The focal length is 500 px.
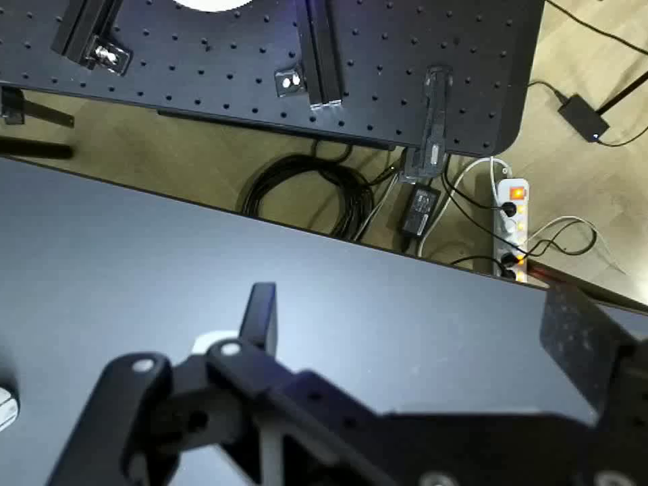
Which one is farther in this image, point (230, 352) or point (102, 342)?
point (102, 342)

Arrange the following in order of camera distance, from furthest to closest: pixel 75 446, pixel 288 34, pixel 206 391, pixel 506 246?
pixel 506 246 → pixel 288 34 → pixel 206 391 → pixel 75 446

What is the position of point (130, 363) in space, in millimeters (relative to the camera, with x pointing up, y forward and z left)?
(-26, 105, 41)

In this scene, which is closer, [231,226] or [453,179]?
[231,226]

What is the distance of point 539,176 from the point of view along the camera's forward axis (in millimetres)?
1392

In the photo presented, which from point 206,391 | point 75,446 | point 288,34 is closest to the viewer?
point 75,446

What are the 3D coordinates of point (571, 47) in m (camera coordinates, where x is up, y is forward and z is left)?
(0.530, 1.351, -0.671)

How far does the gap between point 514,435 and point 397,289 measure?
45.5 cm

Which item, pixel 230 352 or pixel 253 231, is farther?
pixel 253 231

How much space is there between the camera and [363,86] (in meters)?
0.527

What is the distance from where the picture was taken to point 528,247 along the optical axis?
140.5cm

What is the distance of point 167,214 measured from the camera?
1.762ft

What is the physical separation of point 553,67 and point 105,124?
1255mm

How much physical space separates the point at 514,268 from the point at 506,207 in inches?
6.52

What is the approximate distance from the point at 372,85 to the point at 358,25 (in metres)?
0.062

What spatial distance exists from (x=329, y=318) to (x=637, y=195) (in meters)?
1.232

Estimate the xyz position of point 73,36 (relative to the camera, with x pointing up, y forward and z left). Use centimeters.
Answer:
(21.5, 51.5, 26.0)

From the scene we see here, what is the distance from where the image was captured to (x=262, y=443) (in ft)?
0.317

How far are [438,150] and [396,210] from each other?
89.0cm

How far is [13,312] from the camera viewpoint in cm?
55.4

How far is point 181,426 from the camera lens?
111 mm

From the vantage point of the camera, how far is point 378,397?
55.6 centimetres

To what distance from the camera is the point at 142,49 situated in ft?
1.736
